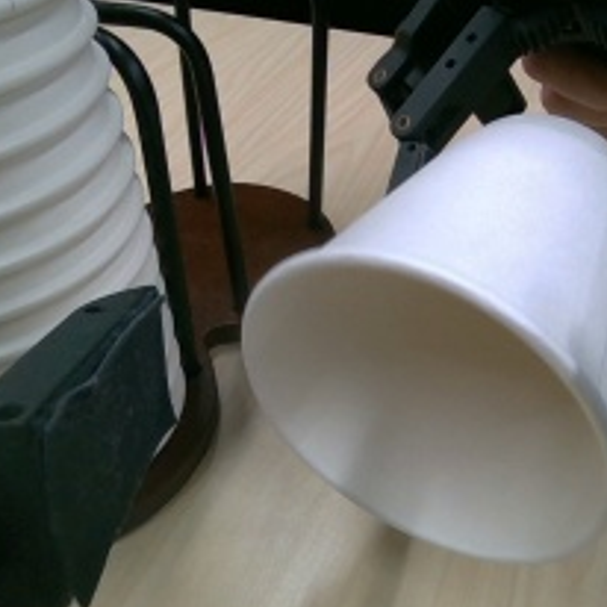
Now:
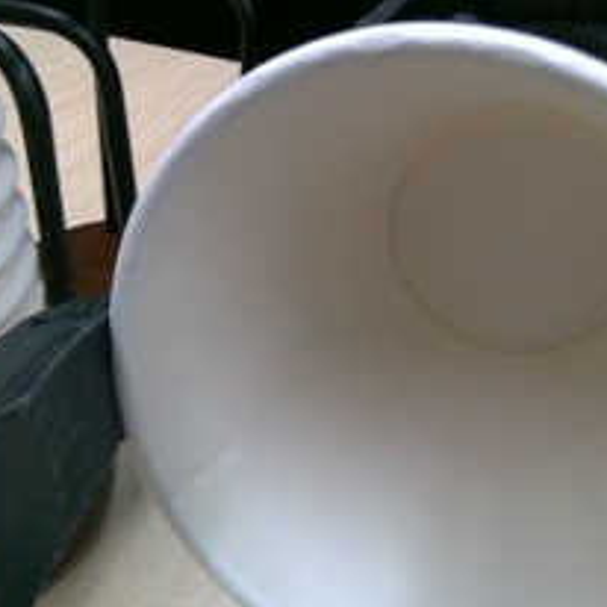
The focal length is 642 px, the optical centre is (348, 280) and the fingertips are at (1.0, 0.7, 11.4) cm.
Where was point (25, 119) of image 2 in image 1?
[137, 108]
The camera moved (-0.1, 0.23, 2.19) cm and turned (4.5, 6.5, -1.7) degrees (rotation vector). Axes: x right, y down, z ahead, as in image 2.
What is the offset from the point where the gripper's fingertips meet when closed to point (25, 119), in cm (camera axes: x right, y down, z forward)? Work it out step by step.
Same point in image 1: (137, 108)
Lens distortion: small
Corrected for the turn = (137, 108) rotated by (-4.5, -6.5, 1.7) degrees = (62, 147)
Parallax in x = 62 - 25 = 37 px
Pixels from centre = 62 - 348 = -286 px
Depth = (focal length · move right - pixels from centre · move ahead) / parallax = (642 · (-0.1) - (-286) · 2.19) / 37 = (-64.2 - (-626.34)) / 37 = 562.14 / 37 = 15.2 cm
Right of the camera = (x - centre x) · depth / focal length = (25 - 348) · 15.2 / 642 = -7.6 cm
Down from the camera = (y - centre y) · depth / focal length = (119 - 280) · 15.2 / 642 = -3.8 cm
Offset = (right, down, depth) - fingertips = (-7.6, -3.8, 15.2) - (1.0, 0.7, 11.4) = (-8.6, -4.5, 3.8) cm
Between the fingers? no
